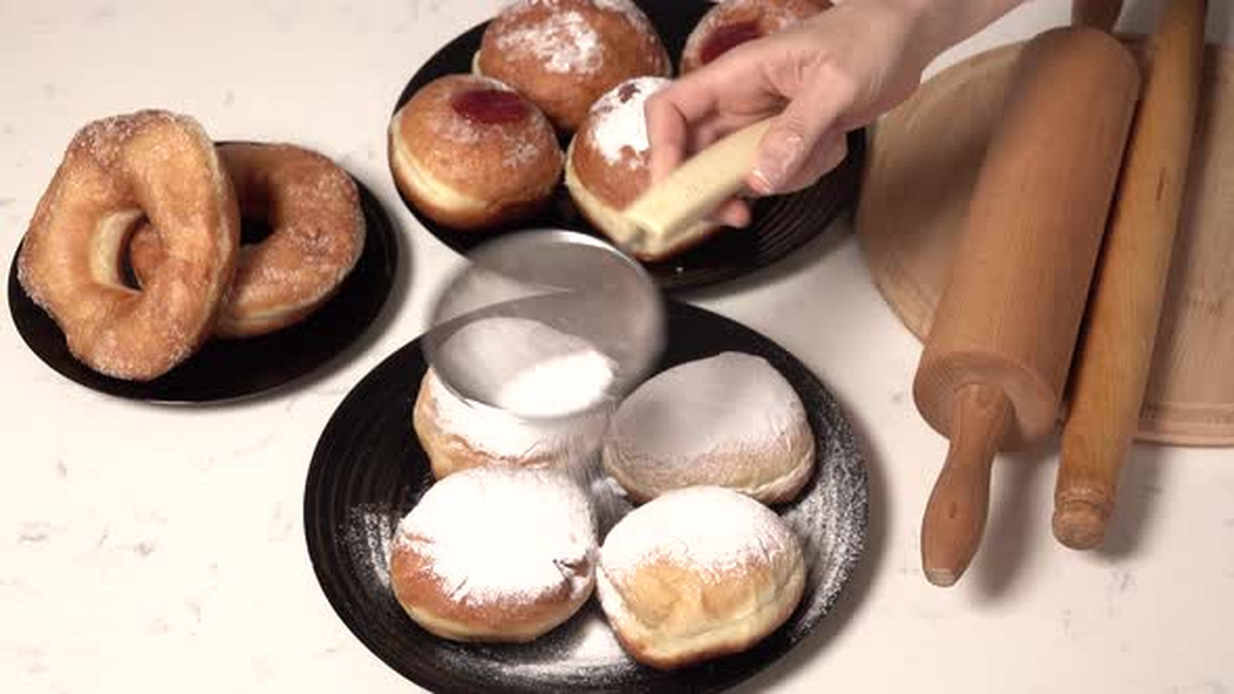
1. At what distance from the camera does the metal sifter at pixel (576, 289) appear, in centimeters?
Estimated at 81.1 cm.
